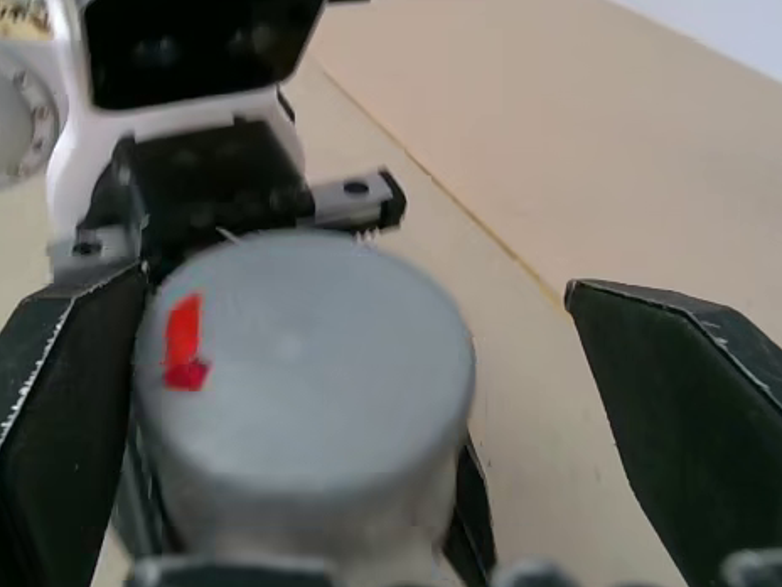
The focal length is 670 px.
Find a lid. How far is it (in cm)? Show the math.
Location: (305, 348)
Endpoints: (134, 383), (470, 407)
Apparent span = sqrt((470 - 134)^2 + (407 - 383)^2) = 337 px
Actual span ≈ 4.4 cm
Depth = focal length * actual span / apparent span = 670 * 4.4 / 337 = 8.7 cm
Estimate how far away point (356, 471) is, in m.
0.077
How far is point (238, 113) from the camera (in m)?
0.150
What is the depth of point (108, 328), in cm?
8.4
